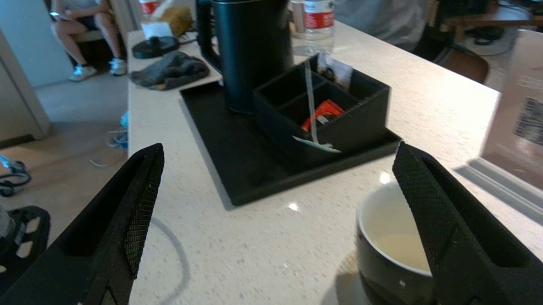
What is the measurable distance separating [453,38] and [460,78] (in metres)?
0.745

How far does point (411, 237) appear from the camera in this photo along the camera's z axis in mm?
267

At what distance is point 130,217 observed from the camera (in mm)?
87

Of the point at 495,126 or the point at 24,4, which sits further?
the point at 24,4

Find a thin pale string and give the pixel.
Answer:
(310, 103)

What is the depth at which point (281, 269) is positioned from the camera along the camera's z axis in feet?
1.084

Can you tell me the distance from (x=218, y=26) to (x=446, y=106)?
377 mm

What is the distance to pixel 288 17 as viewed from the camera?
1.757ft

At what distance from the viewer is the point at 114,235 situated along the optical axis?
0.078m

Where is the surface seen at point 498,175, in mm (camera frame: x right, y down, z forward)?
(263, 28, 404)

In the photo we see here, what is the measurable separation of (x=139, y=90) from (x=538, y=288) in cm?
76.8

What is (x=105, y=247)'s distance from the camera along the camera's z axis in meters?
0.074

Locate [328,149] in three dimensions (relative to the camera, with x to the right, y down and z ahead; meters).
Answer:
(0.068, -0.003, 0.418)

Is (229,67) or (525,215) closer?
(525,215)

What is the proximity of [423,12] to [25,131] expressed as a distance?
8.205 ft

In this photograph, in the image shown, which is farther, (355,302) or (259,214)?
(259,214)

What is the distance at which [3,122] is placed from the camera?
2.205 m

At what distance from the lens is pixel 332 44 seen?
781 mm
